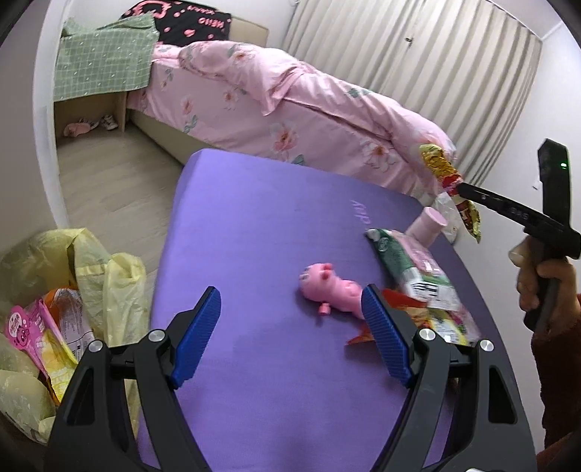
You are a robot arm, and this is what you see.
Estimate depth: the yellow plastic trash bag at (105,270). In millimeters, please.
160 millimeters
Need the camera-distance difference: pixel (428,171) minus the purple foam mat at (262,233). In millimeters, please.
259 millimeters
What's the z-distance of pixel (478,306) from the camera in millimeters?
319 millimeters
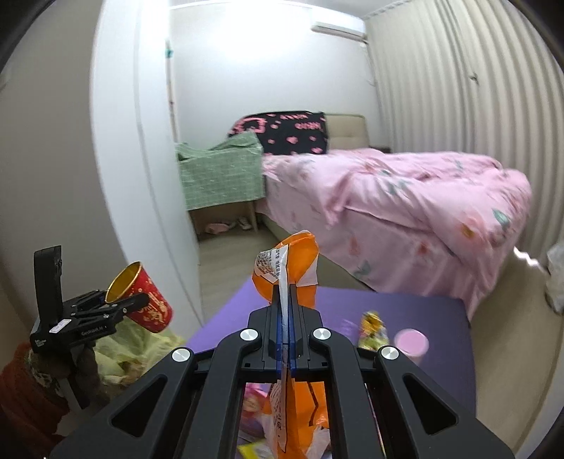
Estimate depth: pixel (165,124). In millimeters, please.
1114 millimeters
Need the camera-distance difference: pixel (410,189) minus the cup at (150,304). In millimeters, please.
276 millimeters
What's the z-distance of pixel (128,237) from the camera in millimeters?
431 millimeters
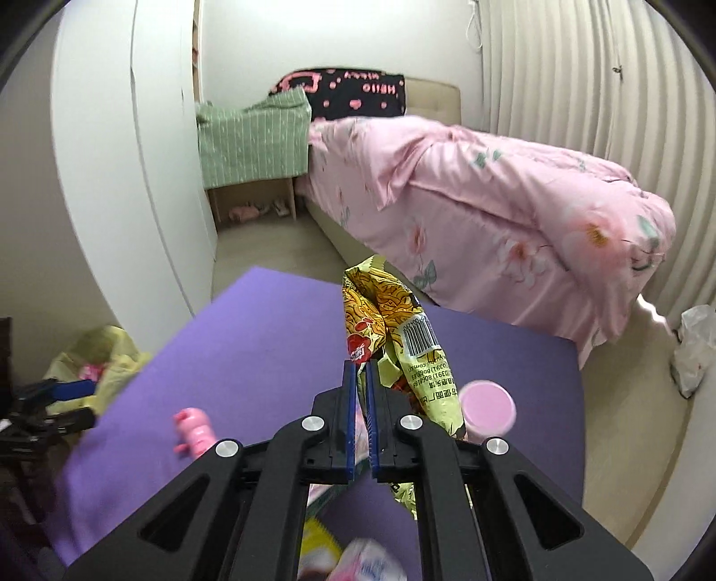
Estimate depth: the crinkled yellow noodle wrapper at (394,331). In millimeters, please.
136 millimeters
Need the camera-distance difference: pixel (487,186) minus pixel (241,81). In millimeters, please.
-958 millimeters
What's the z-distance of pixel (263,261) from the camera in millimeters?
1471 millimeters
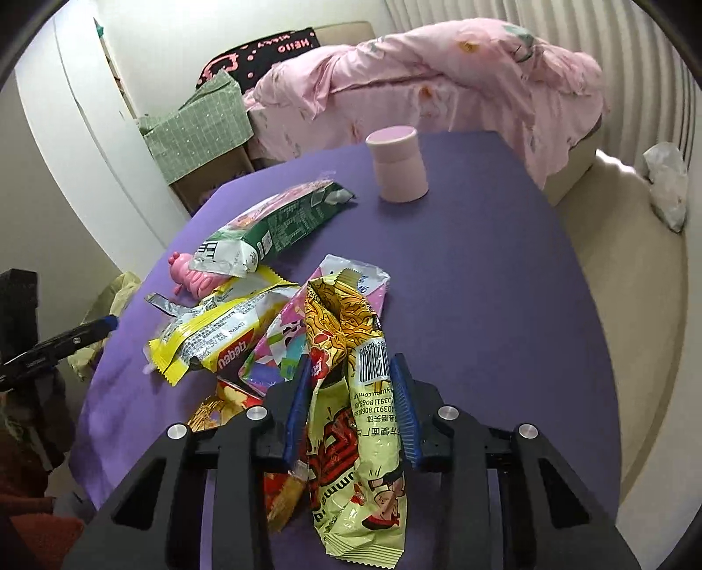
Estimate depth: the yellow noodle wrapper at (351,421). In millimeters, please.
102 millimeters
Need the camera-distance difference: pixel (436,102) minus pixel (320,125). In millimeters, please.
-405 millimeters
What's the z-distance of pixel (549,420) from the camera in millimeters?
104 millimeters
